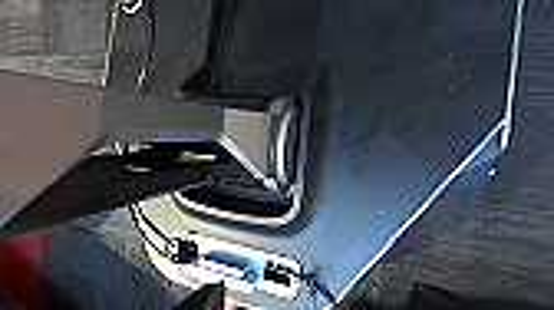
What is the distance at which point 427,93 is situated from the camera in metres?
0.360

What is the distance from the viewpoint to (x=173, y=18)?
51.2 cm

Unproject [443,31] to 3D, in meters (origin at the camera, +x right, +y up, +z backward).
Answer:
(0.218, 0.158, -0.358)

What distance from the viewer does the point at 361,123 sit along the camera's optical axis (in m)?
0.385

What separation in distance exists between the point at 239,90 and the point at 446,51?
0.979 ft

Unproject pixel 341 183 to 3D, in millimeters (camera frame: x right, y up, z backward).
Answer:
(97, -34, -389)

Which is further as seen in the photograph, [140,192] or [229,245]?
[229,245]

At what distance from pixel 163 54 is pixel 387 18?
0.372 meters

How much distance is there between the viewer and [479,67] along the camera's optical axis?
343 millimetres

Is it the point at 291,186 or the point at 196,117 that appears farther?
the point at 291,186

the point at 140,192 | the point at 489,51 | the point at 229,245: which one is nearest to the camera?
the point at 140,192

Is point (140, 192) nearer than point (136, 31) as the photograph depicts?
Yes

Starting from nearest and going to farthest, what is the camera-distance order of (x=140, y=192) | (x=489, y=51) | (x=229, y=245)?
(x=140, y=192), (x=489, y=51), (x=229, y=245)

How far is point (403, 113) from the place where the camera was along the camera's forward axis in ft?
1.208

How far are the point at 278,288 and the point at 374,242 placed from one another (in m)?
0.149

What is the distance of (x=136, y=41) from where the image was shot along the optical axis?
0.540 meters

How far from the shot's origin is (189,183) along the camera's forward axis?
250 mm

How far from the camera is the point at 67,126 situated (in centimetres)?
14.3

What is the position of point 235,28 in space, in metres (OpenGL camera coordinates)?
(-0.058, 0.227, -0.503)

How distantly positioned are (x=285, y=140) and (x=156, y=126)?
6.81 inches

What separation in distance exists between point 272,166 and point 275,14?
0.290m

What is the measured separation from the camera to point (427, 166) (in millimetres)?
356

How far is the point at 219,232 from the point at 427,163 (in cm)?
30.9
